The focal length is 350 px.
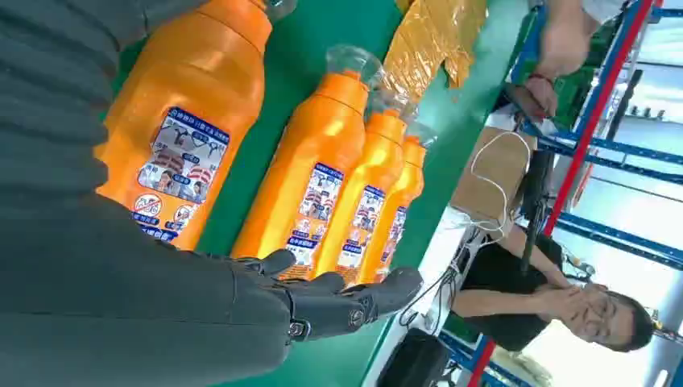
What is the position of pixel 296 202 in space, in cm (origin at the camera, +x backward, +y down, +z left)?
(-31.6, 0.6, 4.1)

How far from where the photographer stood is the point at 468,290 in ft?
3.956

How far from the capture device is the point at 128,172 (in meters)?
0.201

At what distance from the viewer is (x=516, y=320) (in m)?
1.250

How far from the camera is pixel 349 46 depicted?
33.4cm

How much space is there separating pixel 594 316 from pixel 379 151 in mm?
1110

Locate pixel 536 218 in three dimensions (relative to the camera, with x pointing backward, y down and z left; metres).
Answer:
(-0.794, 0.051, -0.444)

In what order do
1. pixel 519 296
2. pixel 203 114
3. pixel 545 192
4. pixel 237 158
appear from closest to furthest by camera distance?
1. pixel 203 114
2. pixel 237 158
3. pixel 545 192
4. pixel 519 296

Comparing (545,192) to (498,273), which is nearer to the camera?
(545,192)

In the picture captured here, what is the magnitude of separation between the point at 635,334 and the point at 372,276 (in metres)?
1.090

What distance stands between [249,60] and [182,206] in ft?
0.338

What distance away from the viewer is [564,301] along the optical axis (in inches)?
44.08

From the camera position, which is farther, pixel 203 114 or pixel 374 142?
pixel 374 142

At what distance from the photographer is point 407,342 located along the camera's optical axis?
0.956m

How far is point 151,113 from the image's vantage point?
20.1cm

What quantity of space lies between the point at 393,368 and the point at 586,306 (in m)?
0.675

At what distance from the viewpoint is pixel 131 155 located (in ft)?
0.658

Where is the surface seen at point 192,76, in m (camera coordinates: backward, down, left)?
(-0.205, -0.070, 0.088)

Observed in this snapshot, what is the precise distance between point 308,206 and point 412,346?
0.774m

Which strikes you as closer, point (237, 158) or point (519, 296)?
point (237, 158)

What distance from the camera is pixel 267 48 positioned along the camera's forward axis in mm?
300

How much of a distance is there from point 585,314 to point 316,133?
1.202 metres

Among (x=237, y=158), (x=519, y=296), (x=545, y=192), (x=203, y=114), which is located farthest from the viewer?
(x=519, y=296)
